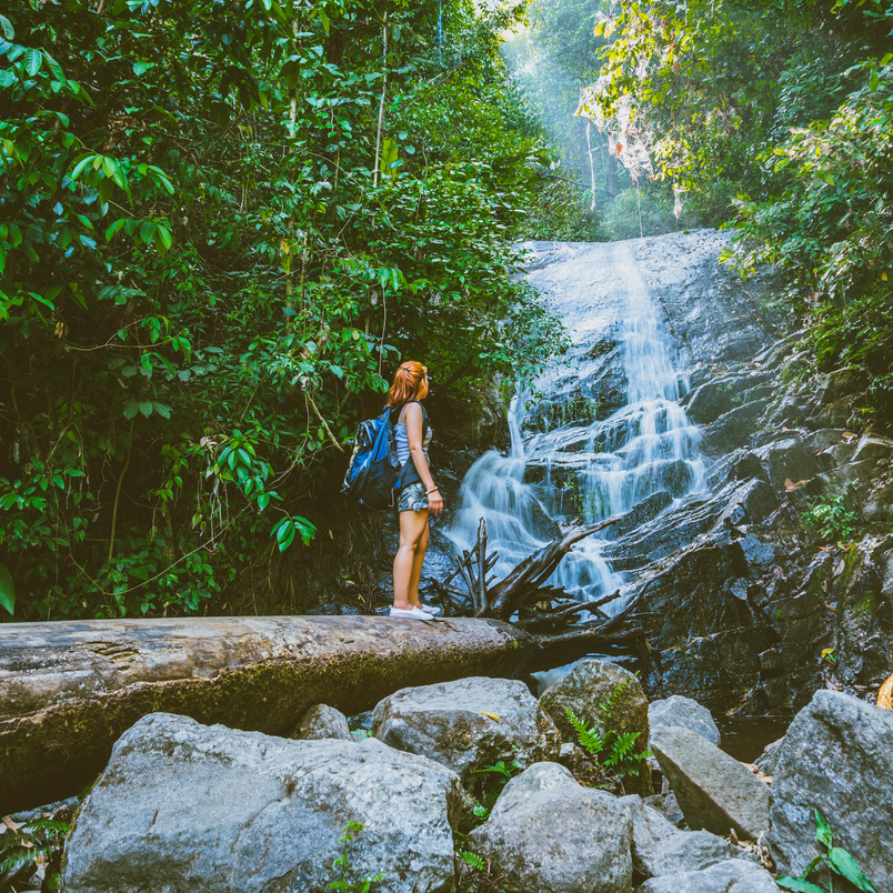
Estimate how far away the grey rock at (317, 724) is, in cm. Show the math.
Opposite edges: (290, 737), (353, 737)
True span ≈ 32.4 cm
Span in the image = 353 − 290 = 63 px
Focal length ≈ 590 px
Depth = focal length × true span / span in the image = 590 × 32.4 / 63 = 303.4 cm
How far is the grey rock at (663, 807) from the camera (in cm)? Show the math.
Opposite edges: (643, 798), (682, 826)
True span ≈ 25.0 cm
Span in the image = √((682 − 643)² + (826 − 798)²) = 48 px
Depth = focal length × true span / span in the image = 590 × 25.0 / 48 = 307.3 cm
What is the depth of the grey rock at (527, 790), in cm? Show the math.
Opposite edges: (488, 821), (578, 783)
True span ≈ 38.5 cm
Span in the image = √((578 − 488)² + (821 − 783)²) = 98 px
Depth = focal length × true span / span in the image = 590 × 38.5 / 98 = 231.8 cm
